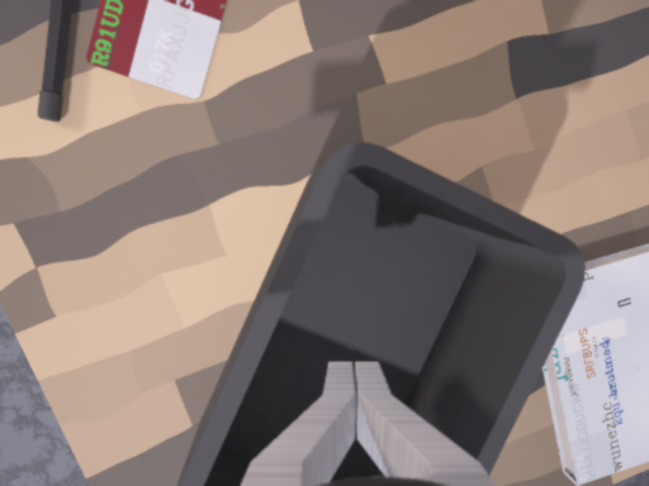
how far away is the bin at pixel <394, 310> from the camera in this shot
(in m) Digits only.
0.214
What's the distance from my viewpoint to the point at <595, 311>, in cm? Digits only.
21.7
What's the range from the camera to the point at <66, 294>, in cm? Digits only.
19.9
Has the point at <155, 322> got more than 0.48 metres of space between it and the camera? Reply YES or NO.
NO
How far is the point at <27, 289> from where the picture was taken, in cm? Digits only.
19.7
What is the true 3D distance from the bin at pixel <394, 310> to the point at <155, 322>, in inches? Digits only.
4.9
